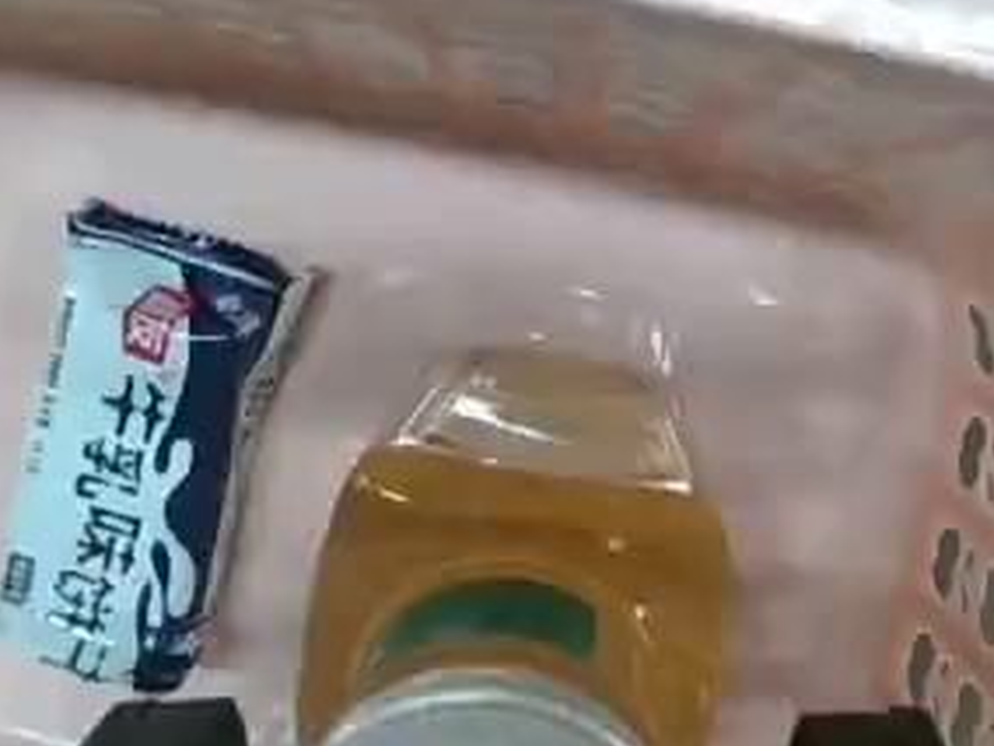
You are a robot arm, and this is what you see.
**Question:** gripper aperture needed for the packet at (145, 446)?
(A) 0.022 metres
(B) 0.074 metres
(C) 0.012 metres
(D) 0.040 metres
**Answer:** D

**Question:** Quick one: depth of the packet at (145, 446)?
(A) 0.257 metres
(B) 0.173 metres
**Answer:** A

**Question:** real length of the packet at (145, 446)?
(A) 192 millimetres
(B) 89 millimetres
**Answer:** B

